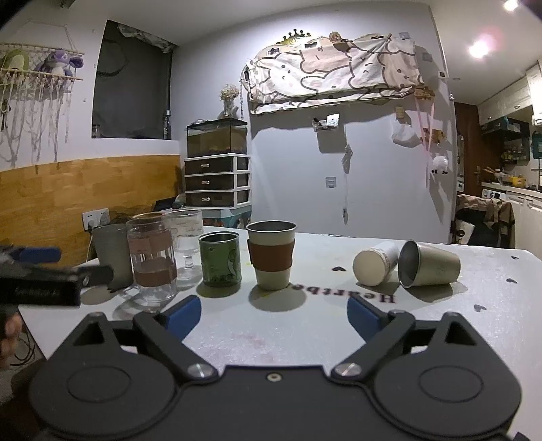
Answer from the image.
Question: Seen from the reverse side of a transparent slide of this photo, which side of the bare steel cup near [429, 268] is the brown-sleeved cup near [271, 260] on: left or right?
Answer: right

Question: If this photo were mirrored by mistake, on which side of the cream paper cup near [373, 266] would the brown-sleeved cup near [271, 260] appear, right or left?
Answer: right

